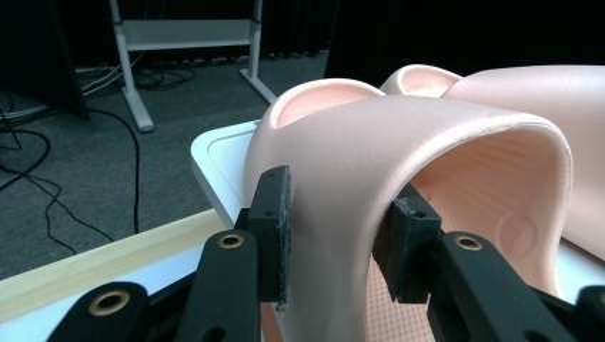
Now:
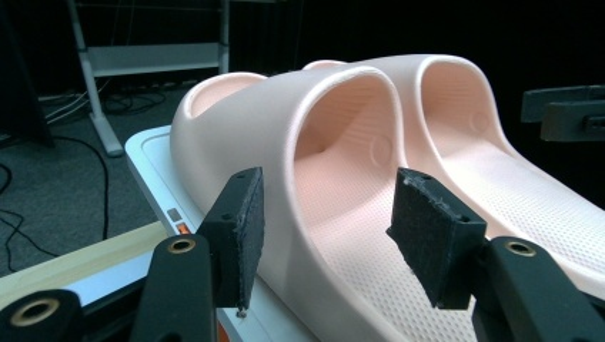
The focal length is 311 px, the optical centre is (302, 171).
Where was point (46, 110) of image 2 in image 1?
[82, 82]
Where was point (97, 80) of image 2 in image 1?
[131, 54]
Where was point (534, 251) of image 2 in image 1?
on the gripper
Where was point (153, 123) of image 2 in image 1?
[182, 100]
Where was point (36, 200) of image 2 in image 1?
[72, 171]
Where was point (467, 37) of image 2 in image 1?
[524, 24]
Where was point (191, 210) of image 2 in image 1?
hidden
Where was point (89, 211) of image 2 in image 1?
[121, 185]
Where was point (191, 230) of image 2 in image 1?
hidden
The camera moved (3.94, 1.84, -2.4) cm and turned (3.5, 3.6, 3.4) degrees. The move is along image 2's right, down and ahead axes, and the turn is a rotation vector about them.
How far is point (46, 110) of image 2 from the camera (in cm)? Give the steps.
Same point in image 1: (82, 82)
Lens distortion: small
Corrected for the turn = (82, 82) rotated by (-3.5, -3.6, -3.4) degrees = (50, 113)
Disparity in x = 50 - 46 = 4 px, too small to triangulate
Estimated depth ~ 168.4 cm
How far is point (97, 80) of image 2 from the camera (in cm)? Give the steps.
Same point in image 1: (131, 54)
Lens distortion: small
Corrected for the turn = (131, 54) rotated by (-3.5, -3.6, -3.4) degrees = (102, 82)
Disparity in x = 102 - 97 = 5 px, too small to triangulate
Estimated depth ~ 178.1 cm
